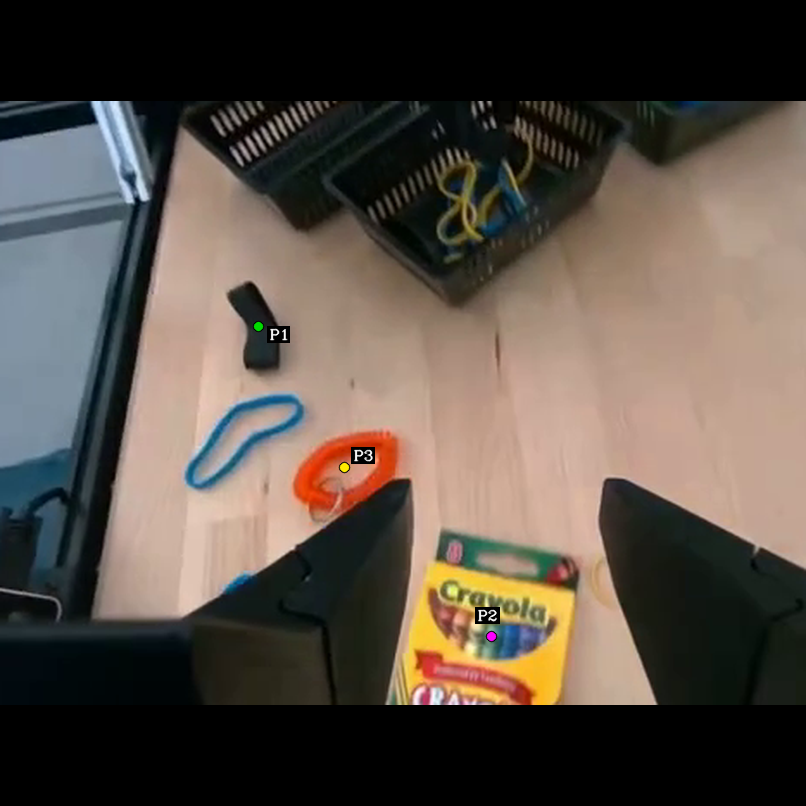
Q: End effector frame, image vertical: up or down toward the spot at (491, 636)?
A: Down
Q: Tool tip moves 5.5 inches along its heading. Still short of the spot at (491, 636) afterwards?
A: Nope
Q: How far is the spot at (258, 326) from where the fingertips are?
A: 11.1 inches
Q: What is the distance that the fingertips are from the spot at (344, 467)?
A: 8.4 inches
